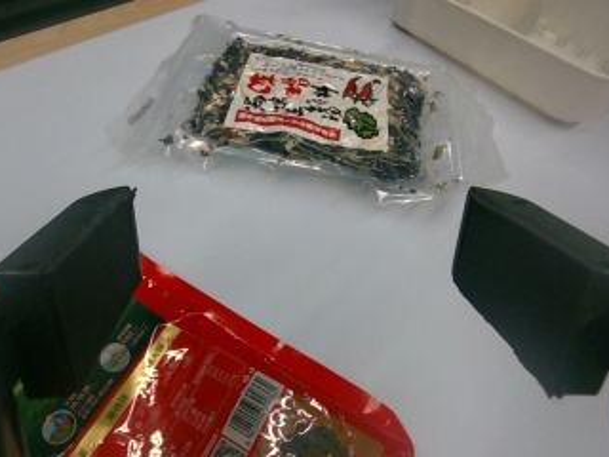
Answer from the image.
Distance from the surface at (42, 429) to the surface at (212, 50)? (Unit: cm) roughly 30.1 cm
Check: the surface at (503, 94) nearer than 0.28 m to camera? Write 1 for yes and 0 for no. 0
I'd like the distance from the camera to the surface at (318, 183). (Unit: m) Depth: 0.293 m.
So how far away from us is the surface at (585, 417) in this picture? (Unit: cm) Its depth is about 22.5 cm.
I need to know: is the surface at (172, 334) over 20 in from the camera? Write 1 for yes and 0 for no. 0
